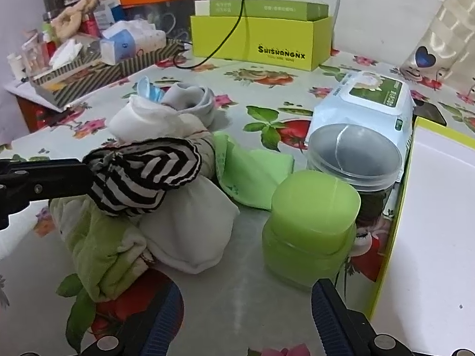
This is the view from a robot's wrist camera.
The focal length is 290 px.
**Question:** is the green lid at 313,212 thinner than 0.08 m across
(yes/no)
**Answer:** yes

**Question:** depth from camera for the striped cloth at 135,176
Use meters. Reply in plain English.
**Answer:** About 0.161 m.

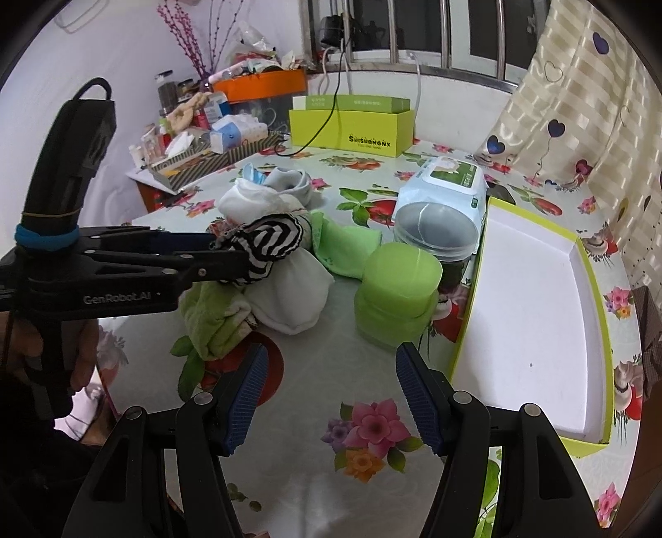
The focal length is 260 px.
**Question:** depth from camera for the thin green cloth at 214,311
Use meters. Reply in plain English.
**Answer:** About 0.167 m.

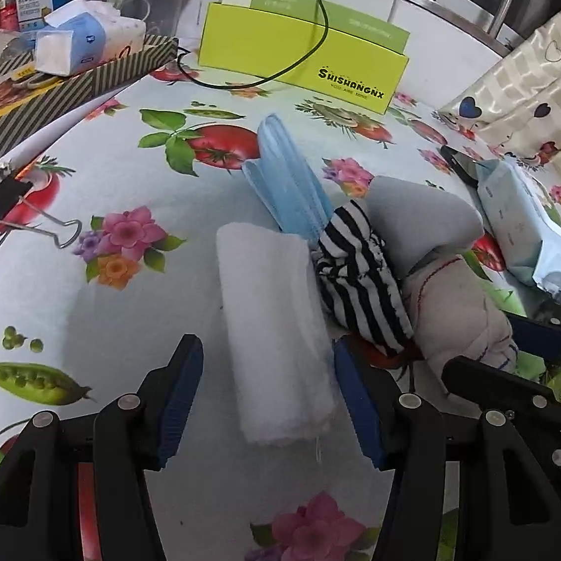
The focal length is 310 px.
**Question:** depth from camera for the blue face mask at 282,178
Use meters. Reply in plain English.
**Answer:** About 0.165 m.

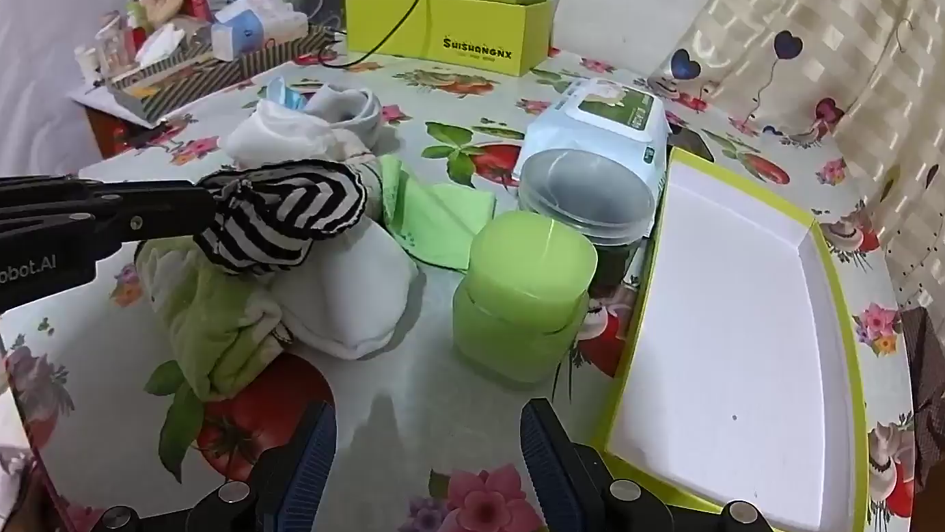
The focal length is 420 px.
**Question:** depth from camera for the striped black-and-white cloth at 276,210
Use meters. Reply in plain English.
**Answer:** About 0.156 m.

